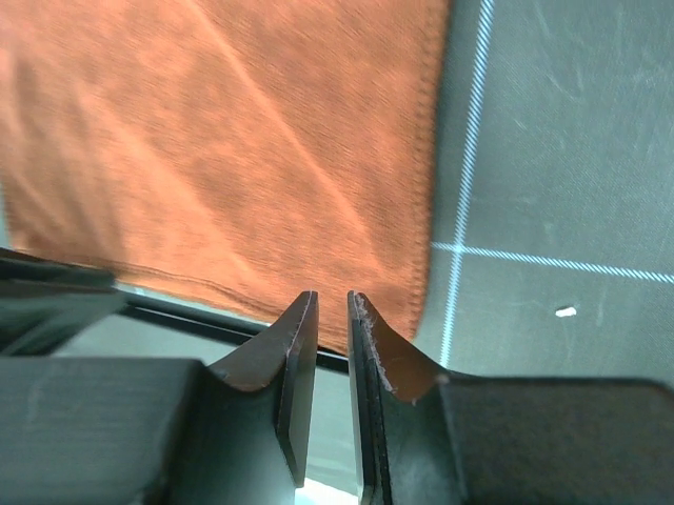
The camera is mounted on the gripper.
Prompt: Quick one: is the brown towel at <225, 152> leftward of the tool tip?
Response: yes

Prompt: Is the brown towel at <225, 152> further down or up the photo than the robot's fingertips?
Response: up

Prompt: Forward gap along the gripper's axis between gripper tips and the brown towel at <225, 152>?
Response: 92 mm

